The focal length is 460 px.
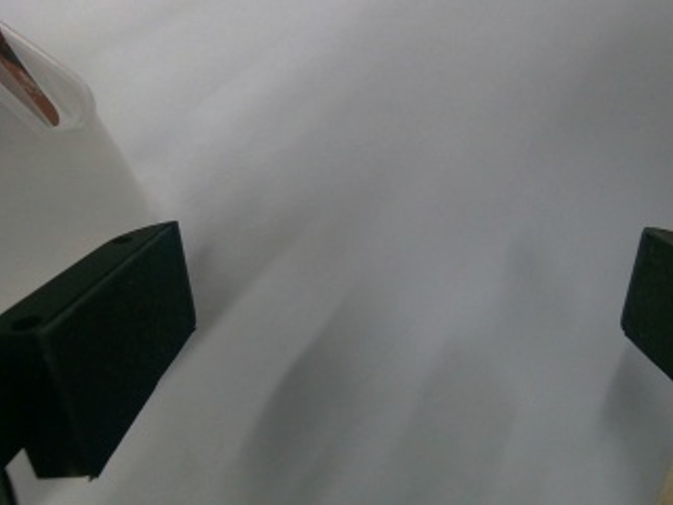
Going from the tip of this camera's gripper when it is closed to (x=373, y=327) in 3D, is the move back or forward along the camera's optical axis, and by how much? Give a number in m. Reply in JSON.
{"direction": "forward", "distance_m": 0.026}

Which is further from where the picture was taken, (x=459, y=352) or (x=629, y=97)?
(x=629, y=97)

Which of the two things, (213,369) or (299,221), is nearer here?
(213,369)

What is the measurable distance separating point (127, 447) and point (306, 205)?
0.296 feet

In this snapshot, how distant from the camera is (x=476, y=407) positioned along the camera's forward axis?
0.120m

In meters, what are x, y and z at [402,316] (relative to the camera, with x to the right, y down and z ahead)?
(0.020, 0.019, 0.136)

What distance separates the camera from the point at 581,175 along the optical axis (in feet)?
0.506

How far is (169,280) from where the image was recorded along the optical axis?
0.303ft

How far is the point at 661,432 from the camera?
11.0 centimetres

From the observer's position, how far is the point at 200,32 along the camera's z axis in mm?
224

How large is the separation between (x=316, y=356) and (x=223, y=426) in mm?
31

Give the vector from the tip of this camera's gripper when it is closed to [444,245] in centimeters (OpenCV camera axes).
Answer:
(1.6, -0.4, 3.7)

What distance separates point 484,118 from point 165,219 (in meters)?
0.125

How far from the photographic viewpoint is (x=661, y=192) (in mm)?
146

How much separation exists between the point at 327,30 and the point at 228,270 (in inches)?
5.07

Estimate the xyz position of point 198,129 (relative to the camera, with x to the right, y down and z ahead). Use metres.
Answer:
(-0.055, -0.050, 0.189)

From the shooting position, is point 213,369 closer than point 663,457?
No

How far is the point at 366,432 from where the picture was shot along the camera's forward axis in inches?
4.76

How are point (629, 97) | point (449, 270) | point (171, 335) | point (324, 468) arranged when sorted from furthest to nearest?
point (629, 97)
point (449, 270)
point (324, 468)
point (171, 335)

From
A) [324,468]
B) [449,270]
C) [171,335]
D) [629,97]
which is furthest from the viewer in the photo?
[629,97]

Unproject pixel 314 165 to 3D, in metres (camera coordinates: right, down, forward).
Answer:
(-0.008, -0.033, 0.172)

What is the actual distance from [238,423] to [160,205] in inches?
3.37

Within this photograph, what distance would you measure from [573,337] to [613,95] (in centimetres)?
10.7

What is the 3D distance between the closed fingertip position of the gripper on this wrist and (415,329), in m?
0.031

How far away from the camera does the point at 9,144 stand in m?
0.199

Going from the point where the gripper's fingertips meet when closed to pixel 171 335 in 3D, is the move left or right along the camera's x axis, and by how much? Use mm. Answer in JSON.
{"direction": "left", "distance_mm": 52}

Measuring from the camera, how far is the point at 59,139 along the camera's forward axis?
0.196 m
